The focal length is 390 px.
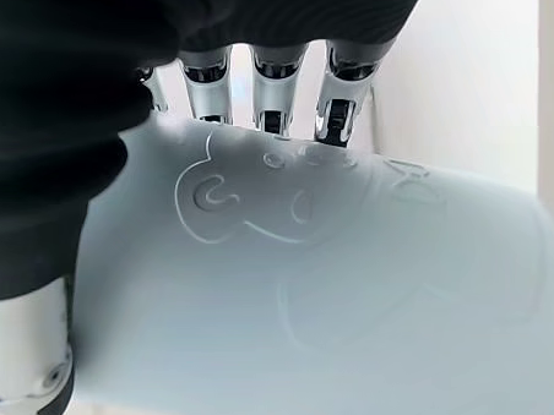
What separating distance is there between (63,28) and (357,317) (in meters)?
0.089

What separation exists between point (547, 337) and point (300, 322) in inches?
2.44

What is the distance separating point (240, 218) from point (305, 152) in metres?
0.030

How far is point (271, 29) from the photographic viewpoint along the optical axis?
0.084 m

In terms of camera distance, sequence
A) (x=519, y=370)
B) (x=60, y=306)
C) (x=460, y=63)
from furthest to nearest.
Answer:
(x=460, y=63) > (x=519, y=370) > (x=60, y=306)

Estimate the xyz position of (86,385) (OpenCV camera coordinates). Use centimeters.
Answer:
(-4.8, 4.5, 9.3)

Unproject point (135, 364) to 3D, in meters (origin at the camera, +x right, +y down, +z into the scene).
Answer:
(-0.035, 0.039, 0.093)

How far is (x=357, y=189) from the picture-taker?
0.365ft

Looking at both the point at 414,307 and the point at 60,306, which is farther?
the point at 414,307

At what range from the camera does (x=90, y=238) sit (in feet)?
0.309

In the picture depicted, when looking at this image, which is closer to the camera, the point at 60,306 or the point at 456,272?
the point at 60,306

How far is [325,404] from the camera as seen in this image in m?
0.099

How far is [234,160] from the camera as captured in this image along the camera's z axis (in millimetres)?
108

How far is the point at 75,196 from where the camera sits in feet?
0.187

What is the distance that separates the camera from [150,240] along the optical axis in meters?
0.097

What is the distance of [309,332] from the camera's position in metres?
0.099

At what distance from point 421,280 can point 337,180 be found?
0.034 metres

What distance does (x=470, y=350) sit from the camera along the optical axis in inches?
4.10

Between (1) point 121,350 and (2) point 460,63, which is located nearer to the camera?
(1) point 121,350

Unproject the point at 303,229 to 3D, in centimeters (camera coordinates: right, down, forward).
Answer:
(0.7, 0.6, 10.4)

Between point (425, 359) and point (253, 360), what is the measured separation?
1.72 inches

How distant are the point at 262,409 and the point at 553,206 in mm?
305

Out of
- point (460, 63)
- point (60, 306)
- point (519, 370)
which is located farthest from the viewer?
point (460, 63)
